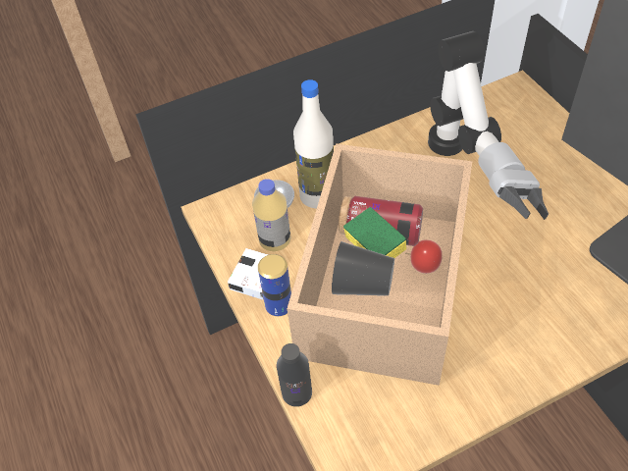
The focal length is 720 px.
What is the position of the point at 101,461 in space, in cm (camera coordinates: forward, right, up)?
(201.4, -59.7, -63.5)

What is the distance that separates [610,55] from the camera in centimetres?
121.2

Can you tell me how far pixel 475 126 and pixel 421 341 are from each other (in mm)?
520

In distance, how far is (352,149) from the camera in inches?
54.01

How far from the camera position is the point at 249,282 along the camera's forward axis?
53.87 inches

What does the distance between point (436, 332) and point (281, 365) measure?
0.831 feet

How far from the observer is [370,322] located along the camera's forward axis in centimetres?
113.8

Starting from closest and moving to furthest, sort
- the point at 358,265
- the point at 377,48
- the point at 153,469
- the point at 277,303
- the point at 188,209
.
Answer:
the point at 358,265 → the point at 277,303 → the point at 188,209 → the point at 377,48 → the point at 153,469

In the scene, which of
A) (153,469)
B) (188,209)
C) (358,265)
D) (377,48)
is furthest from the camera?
(153,469)

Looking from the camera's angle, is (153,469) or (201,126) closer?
(201,126)

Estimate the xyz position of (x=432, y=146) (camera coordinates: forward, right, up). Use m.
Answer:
(1.579, 0.260, 0.195)

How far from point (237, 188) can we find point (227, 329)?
2.669 feet

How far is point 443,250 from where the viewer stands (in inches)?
55.95

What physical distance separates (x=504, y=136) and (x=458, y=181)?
308 millimetres

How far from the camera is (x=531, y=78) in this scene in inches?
67.80

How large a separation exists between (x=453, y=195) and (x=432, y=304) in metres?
0.221

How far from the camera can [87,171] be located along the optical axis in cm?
270.9

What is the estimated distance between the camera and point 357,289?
1.191 meters

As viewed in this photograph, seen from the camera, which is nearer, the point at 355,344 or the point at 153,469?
the point at 355,344

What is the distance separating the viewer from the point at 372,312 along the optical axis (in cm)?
134.3

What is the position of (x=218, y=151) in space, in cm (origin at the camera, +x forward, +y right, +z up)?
(169.8, -22.7, 19.9)

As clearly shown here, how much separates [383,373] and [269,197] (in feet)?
1.257
